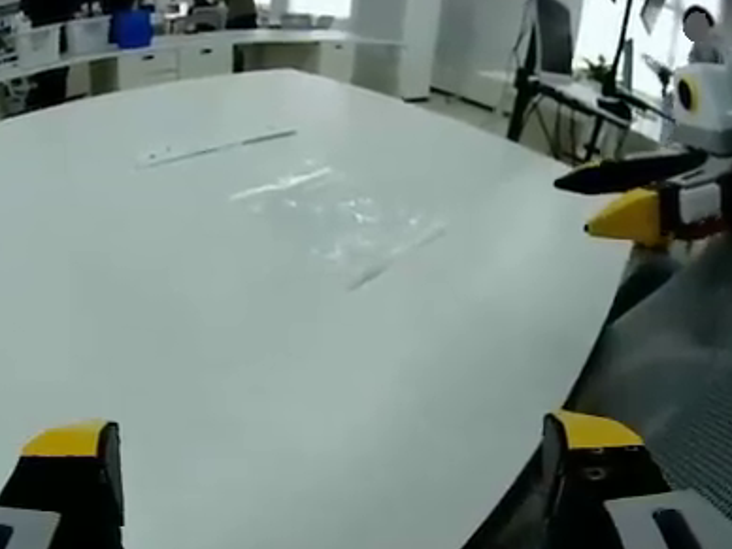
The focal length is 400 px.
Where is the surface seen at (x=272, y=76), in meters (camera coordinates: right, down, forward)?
(-0.300, -0.653, 1.181)

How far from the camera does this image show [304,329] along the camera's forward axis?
314 mm

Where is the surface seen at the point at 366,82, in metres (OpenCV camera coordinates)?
(0.046, -2.214, 4.261)

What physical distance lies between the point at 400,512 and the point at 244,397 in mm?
127

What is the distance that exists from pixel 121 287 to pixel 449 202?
1.386 feet

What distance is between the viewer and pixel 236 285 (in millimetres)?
342

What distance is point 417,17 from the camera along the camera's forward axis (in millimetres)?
3949

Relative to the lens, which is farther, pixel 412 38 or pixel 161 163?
pixel 412 38

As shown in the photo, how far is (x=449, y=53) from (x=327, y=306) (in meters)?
5.209

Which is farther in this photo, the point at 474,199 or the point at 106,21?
the point at 106,21

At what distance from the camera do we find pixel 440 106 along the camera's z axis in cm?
436.3

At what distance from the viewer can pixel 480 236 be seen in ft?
1.560

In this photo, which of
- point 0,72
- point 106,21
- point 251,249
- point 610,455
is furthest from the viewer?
point 106,21

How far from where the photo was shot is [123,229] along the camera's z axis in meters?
0.380

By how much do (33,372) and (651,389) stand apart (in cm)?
45.8

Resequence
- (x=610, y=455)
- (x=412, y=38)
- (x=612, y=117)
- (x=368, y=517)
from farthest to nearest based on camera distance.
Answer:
(x=412, y=38) → (x=612, y=117) → (x=368, y=517) → (x=610, y=455)

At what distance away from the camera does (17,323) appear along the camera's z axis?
246mm

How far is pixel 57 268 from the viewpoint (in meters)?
0.309

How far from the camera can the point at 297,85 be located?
3.552 feet

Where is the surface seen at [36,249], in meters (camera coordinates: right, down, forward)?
(-0.352, -0.019, 0.323)

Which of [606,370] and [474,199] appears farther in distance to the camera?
[474,199]

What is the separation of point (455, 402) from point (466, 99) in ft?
16.957

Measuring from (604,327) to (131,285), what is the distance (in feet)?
1.545
